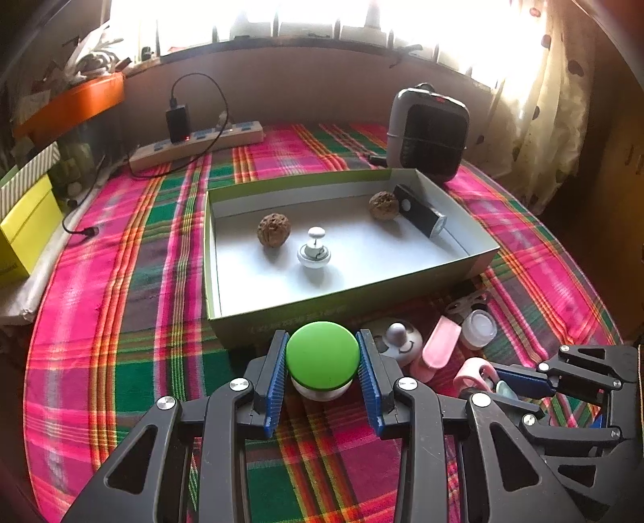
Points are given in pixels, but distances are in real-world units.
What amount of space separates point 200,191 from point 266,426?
0.285m

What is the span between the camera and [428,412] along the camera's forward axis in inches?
2.46

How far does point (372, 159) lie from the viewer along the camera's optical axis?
35.0 cm

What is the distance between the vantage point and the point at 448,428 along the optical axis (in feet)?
0.205

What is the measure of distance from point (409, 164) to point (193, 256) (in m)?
0.292

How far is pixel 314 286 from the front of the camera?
0.608 feet

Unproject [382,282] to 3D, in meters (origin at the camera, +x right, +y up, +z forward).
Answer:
(0.036, -0.005, 0.146)

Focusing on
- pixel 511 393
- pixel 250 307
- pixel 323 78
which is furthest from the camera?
pixel 323 78

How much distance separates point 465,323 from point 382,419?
0.415ft

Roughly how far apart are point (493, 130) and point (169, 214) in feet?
2.963

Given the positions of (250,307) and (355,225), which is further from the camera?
(355,225)

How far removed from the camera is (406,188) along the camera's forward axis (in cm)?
24.8

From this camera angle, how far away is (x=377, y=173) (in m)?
0.259

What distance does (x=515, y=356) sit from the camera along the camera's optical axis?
0.502 ft

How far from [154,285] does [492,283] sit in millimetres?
312

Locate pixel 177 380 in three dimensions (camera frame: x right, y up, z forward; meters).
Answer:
(-0.092, -0.069, 0.129)

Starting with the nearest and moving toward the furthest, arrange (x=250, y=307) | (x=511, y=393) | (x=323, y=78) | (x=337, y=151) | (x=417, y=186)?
1. (x=511, y=393)
2. (x=250, y=307)
3. (x=417, y=186)
4. (x=337, y=151)
5. (x=323, y=78)

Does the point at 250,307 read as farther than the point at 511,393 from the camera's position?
Yes

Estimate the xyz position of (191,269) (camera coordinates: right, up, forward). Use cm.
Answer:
(-11.0, 0.4, 18.9)

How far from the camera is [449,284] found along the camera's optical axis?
193 millimetres

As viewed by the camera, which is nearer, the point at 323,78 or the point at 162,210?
the point at 162,210

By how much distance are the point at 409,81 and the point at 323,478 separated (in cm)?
74.6

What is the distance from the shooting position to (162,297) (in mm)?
168
